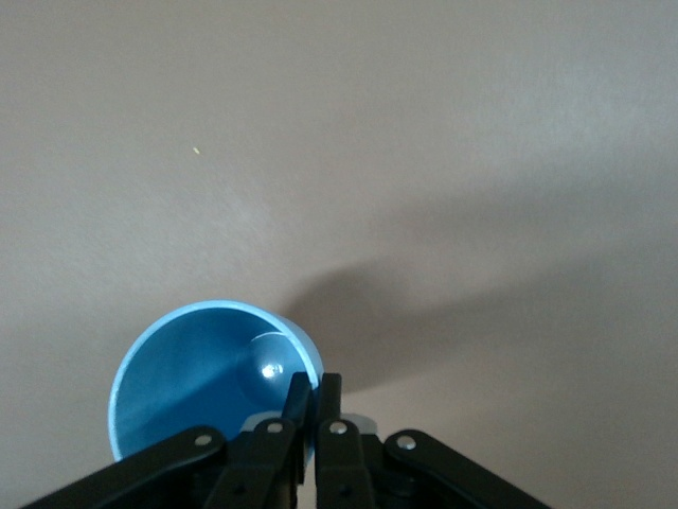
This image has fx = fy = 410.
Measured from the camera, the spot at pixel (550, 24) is 24.9 centimeters away.
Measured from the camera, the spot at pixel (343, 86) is 25.6 centimeters away.
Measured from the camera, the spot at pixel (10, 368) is 27.9 centimeters away.
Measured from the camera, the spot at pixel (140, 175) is 26.5 centimeters away.
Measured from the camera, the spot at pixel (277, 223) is 26.5 centimeters away.
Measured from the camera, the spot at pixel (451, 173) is 25.8 centimeters away.
